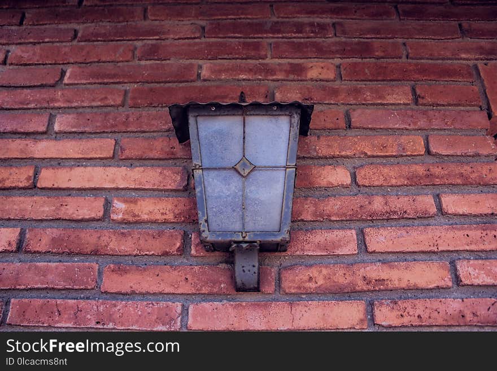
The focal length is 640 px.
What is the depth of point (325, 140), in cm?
107.6
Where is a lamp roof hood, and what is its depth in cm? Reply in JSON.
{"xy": [183, 114], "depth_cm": 97.7}
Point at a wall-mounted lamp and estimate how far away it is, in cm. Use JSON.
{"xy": [244, 175], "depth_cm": 94.0}
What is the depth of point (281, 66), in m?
1.128
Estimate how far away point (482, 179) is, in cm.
104.1
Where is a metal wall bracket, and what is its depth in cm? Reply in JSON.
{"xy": [246, 266], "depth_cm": 95.7}
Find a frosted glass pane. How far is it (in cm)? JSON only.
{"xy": [264, 199], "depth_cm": 93.8}
